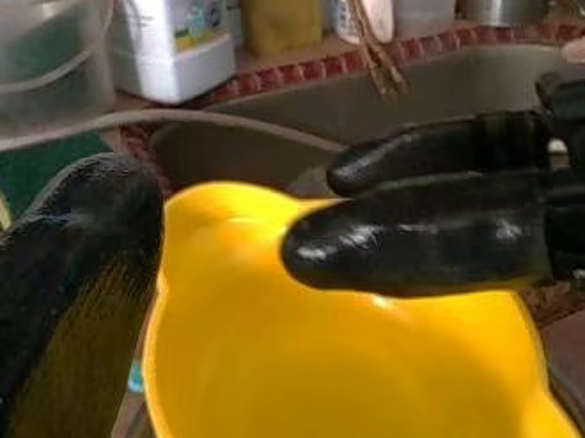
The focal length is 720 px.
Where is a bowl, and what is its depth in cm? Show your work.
Location: (348, 433)
Edges: (146, 379), (546, 379)
Apparent size = 546 - 146 = 400 px
Physical size ≈ 10.4 cm
Depth = focal length · physical size / apparent size = 720 · 10.4 / 400 = 18.7 cm
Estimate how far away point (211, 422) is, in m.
0.199
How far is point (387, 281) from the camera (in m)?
0.184
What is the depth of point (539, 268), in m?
0.173
